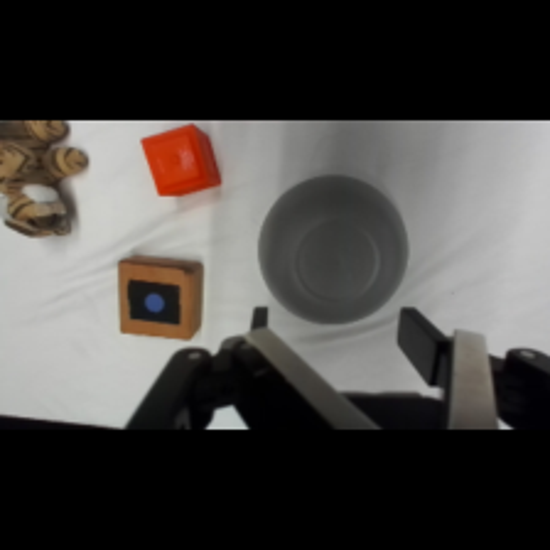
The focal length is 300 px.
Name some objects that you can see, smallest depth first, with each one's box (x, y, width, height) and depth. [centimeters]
- gray bowl: [260, 177, 148, 147]; 29.1 cm
- red cube: [142, 125, 79, 71]; 29.5 cm
- tiger plush toy: [0, 120, 88, 118]; 31.5 cm
- wooden block: [120, 255, 84, 84]; 34.6 cm

